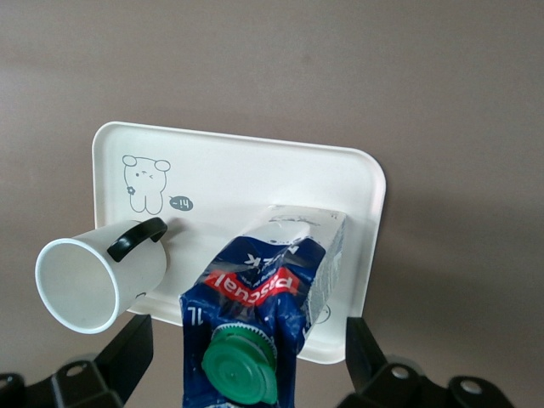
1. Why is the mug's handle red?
It isn't red; it's black.
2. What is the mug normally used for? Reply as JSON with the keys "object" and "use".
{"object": "mug", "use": "holding drinks"}
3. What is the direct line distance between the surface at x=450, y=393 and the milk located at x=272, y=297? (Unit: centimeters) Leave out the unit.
7.6
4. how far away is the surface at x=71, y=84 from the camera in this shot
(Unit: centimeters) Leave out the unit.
35.9
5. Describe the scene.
A white tray with a cartoon animal drawn on it lies on a plain brownish-grey surface. A blue and white carton and a white mug with a black handle are lying on it, both extending over its edge. Two black gripper fingers are visible at the bottom of the view.
